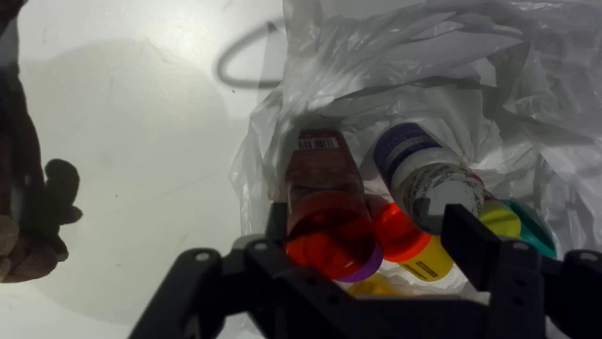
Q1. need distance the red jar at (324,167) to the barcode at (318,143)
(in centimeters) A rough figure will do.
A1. 3cm

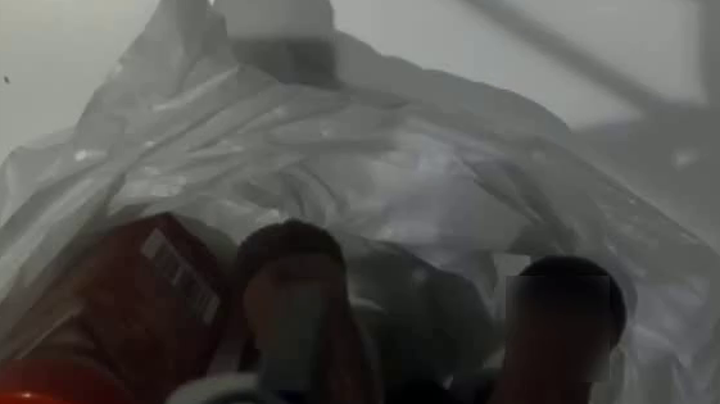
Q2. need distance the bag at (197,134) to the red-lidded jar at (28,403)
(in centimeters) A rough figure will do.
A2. 10cm

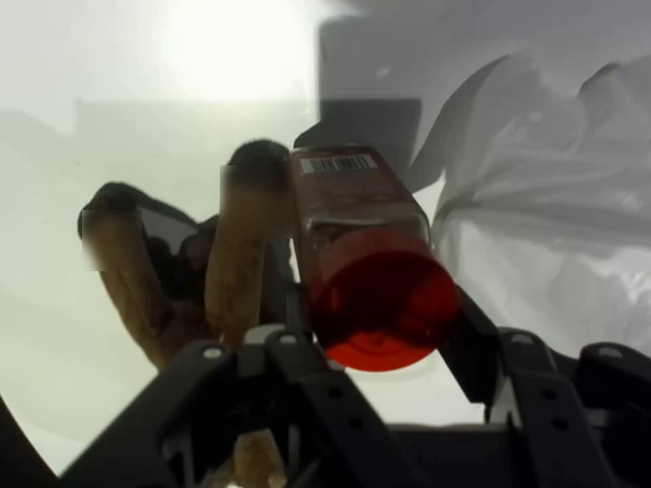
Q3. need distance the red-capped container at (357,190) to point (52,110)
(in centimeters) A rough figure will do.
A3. 16cm

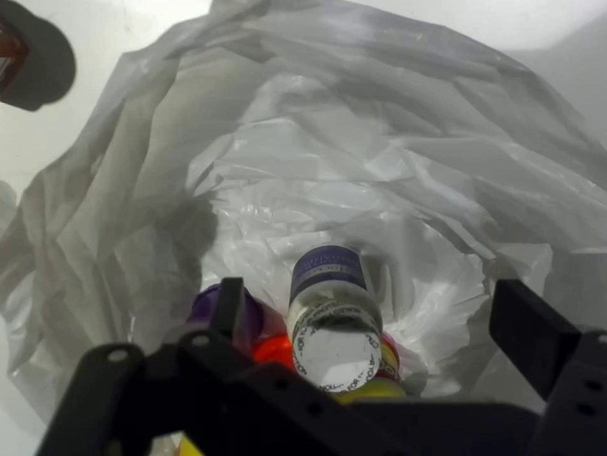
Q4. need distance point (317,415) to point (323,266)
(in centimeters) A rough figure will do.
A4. 16cm

